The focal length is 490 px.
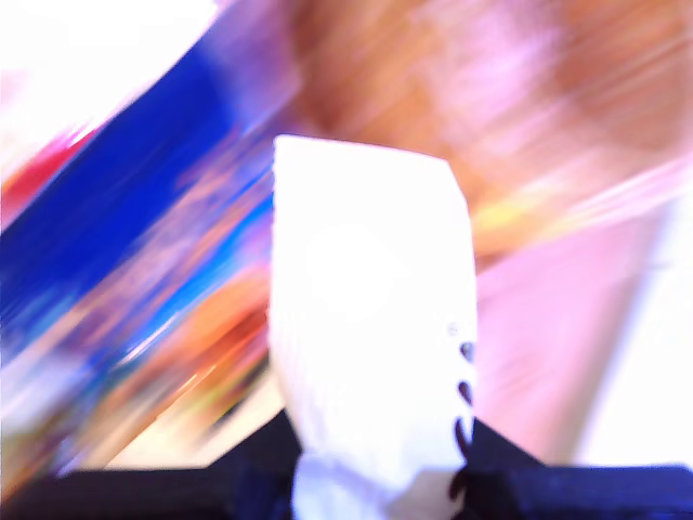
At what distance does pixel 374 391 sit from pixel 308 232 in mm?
25

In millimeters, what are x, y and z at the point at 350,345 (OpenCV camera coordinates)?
(-1, 12, 72)

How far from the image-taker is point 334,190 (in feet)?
0.250

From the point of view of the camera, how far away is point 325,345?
72 mm

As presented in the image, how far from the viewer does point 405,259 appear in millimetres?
74

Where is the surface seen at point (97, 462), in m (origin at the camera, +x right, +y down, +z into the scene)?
(-0.123, 0.094, 0.237)

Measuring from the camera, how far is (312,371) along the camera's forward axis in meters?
0.072

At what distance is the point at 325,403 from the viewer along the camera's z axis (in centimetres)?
7.0

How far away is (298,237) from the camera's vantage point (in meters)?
0.074

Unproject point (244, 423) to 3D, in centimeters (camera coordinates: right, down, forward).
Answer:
(-6.1, 8.7, 27.2)

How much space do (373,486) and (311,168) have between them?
49 millimetres

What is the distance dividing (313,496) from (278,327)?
0.024 meters

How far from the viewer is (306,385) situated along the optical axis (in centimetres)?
7.2

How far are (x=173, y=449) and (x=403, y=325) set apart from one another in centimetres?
22.4

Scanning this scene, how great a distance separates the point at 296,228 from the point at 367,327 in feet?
0.061

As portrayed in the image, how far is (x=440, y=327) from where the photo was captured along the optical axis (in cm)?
7.4

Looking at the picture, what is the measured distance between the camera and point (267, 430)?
92mm
